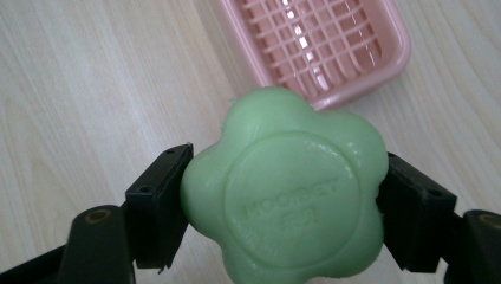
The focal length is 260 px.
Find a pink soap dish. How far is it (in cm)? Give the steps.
Pixel: (324, 47)
Opposite edges: (241, 55), (409, 55)
Span in pixels = 409 − 241 = 168 px
True span ≈ 8.7 cm
Distance = focal length × true span / span in pixels = 260 × 8.7 / 168 = 13.5 cm
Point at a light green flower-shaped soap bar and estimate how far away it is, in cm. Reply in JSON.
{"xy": [279, 186], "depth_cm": 6.7}
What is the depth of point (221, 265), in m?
0.163
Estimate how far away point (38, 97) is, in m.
0.164
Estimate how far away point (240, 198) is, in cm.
6.7
